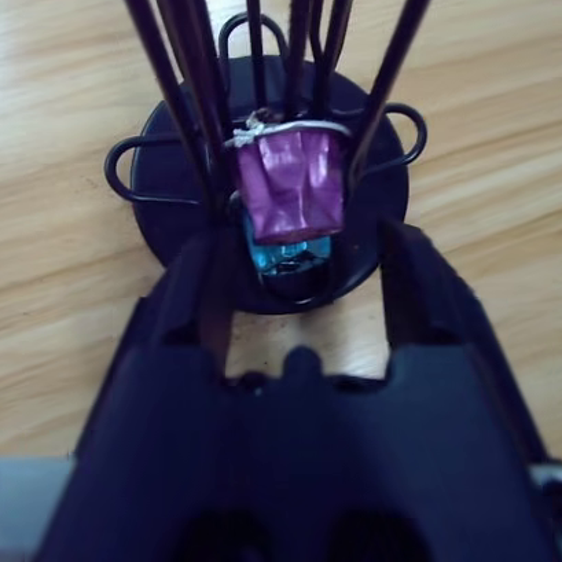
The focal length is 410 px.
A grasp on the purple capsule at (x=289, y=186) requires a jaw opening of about 26 mm.
